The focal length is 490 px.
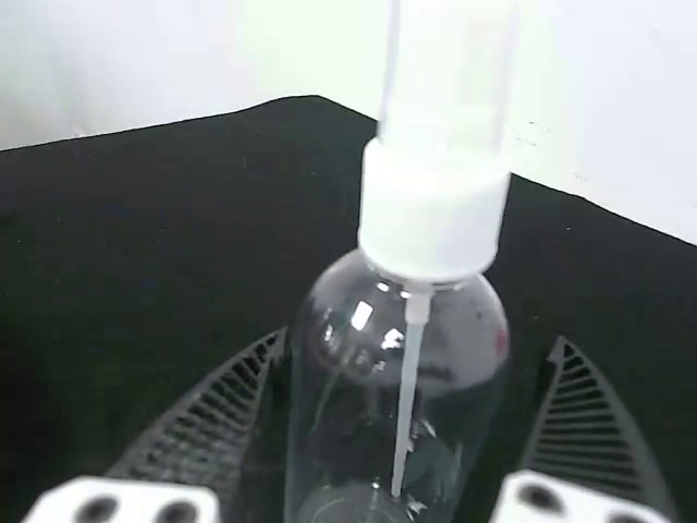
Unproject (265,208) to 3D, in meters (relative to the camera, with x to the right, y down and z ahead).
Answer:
(-0.042, -0.026, 0.270)

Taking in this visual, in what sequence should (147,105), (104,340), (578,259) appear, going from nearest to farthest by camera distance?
1. (104,340)
2. (578,259)
3. (147,105)

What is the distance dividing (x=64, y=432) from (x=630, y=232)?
28.1 centimetres

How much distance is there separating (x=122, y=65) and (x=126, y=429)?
2.779 feet

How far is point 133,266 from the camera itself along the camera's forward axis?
22.5cm

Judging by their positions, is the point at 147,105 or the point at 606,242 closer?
the point at 606,242

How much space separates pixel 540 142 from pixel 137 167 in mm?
284

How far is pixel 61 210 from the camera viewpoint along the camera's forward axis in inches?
10.08

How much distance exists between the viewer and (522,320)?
213 mm

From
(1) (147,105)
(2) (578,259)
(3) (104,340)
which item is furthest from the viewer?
(1) (147,105)

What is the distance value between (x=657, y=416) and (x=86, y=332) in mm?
215

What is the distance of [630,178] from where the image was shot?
1.106 ft

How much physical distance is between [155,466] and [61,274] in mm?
166

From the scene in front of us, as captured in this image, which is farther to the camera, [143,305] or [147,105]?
[147,105]

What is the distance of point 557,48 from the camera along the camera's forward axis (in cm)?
34.0

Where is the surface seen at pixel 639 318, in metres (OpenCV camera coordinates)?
(0.131, 0.027, 0.219)

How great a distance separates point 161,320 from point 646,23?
1.047 ft

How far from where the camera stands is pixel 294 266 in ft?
0.765

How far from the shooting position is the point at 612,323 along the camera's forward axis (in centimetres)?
21.5

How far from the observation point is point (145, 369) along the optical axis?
0.180m

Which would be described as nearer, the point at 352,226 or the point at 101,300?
the point at 101,300

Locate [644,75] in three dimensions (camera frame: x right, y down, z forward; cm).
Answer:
(18.8, -11.3, 30.9)

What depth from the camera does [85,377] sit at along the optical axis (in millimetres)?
176
